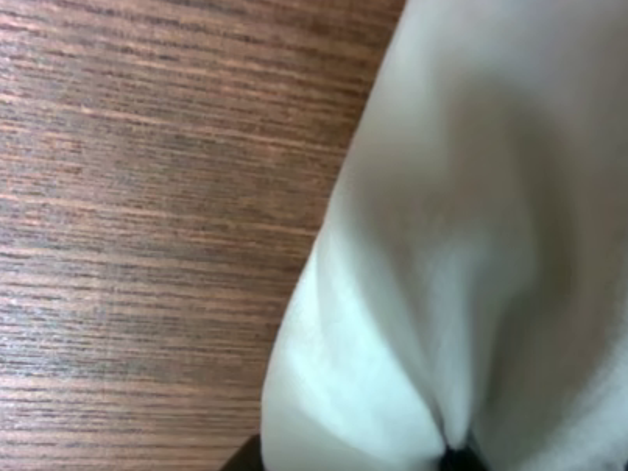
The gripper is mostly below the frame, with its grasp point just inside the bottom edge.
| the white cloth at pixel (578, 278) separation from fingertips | 57mm. |
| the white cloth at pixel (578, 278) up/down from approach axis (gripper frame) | 29mm up. |
